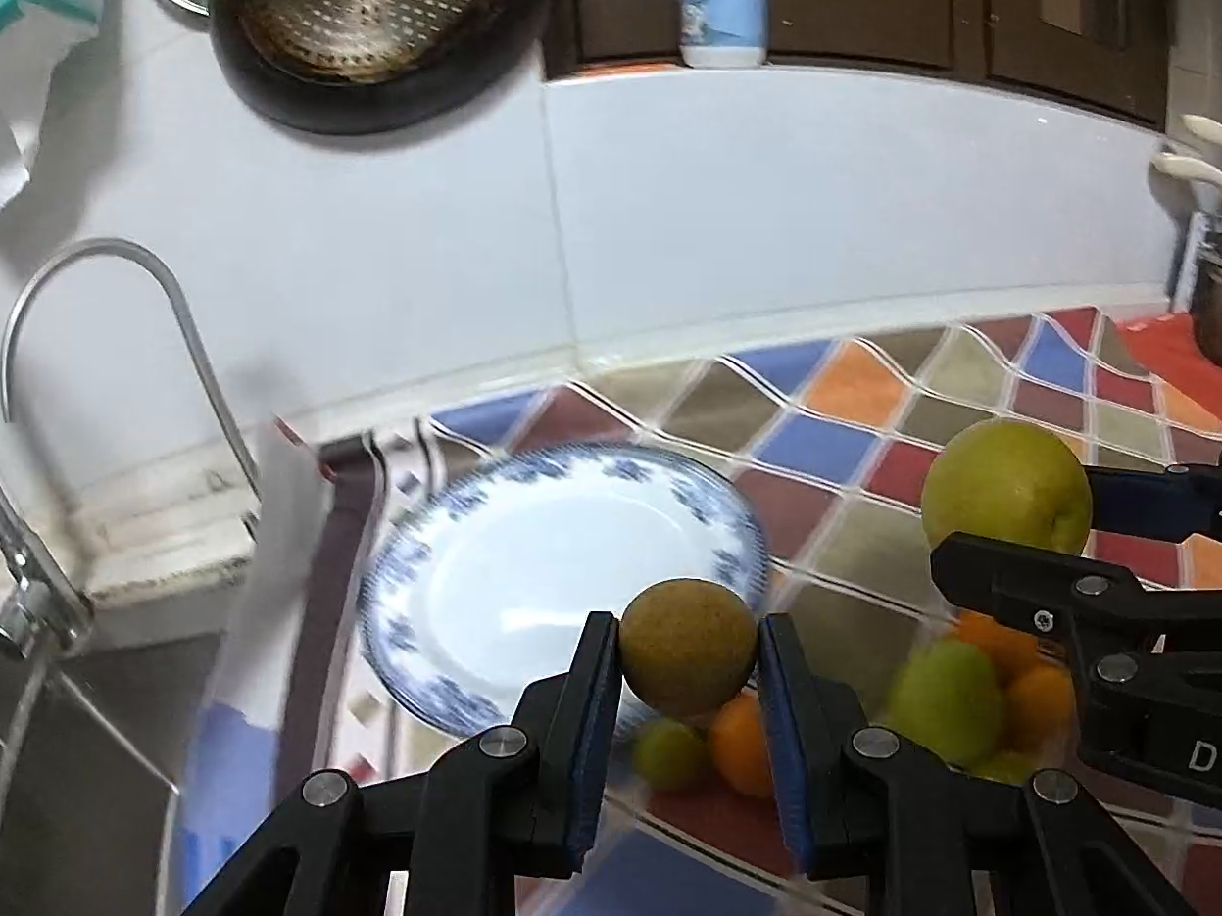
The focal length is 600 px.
To place the green apple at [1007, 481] at the small brownish-yellow fruit at [686, 636], the robot would have to move it horizontally to the left in the image.
the depth move for the small brownish-yellow fruit at [686, 636] to reach the orange at [1040, 702], relative to the camera, is farther
versus the green apple, the orange at [1040, 702] in camera depth: farther
Moving the small brownish-yellow fruit at [686, 636] over to the orange at [1040, 702] requires a horizontal shift in the frame to the right.
The answer for where the orange at [1040, 702] is vertically in the image relative to the green apple is down.
